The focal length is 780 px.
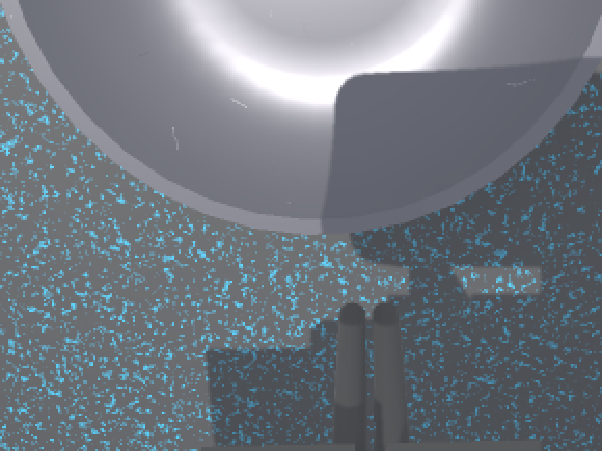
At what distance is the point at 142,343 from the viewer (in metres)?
0.183

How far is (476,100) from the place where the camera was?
0.139m

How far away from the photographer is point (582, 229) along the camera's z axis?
159 millimetres

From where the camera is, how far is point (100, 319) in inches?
7.15
